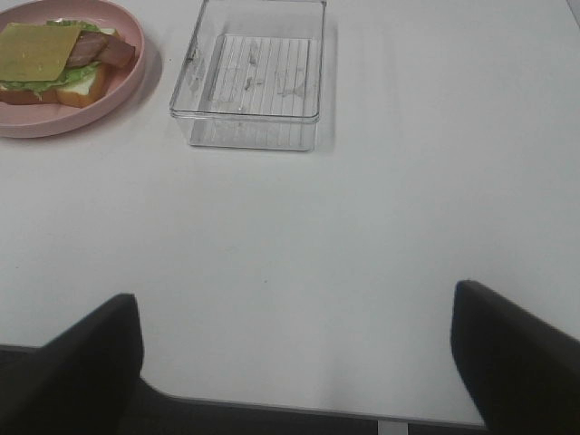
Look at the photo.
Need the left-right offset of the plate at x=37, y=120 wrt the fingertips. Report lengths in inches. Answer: That's 9.3 inches left.
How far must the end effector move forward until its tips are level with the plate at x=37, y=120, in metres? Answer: The plate at x=37, y=120: 0.344 metres.
